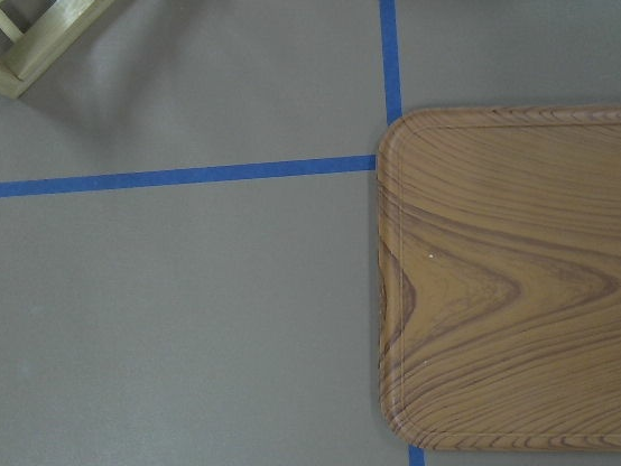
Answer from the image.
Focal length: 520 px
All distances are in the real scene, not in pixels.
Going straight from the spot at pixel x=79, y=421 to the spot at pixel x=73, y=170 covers 171 millimeters.
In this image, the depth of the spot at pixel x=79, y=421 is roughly 356 millimeters.
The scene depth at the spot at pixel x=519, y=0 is 333 millimeters.
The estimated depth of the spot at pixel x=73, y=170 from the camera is 357 millimeters.
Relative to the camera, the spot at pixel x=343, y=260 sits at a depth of 342 millimeters.
